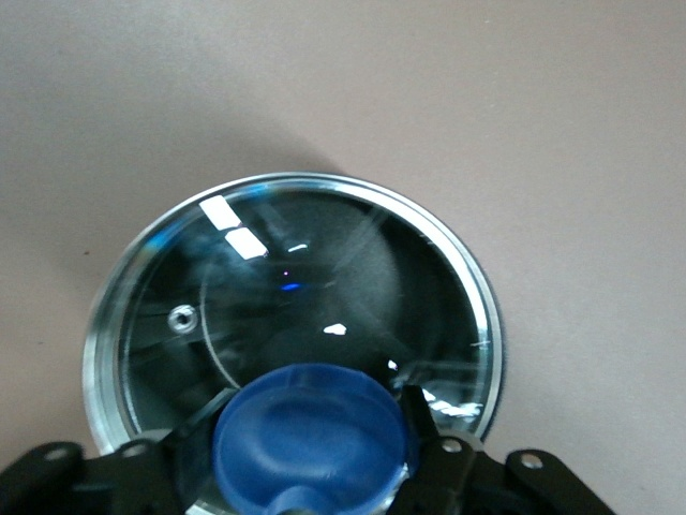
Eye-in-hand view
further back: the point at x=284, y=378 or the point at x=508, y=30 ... point at x=508, y=30
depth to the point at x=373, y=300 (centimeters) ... 25
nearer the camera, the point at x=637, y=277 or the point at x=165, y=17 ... point at x=165, y=17
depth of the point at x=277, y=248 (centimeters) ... 23
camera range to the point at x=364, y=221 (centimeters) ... 24
